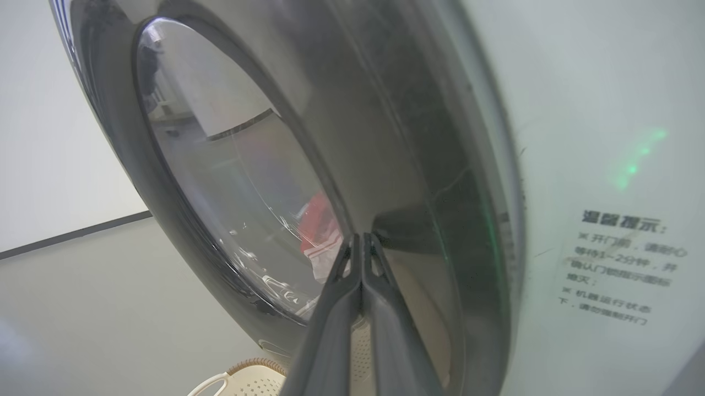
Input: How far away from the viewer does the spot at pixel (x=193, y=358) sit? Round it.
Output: About 62 centimeters.
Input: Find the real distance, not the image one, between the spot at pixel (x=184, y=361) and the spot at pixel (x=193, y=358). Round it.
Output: About 2 centimeters.
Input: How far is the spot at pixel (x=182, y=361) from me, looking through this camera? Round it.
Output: About 62 centimeters.
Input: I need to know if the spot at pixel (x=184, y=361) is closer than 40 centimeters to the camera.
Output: No.
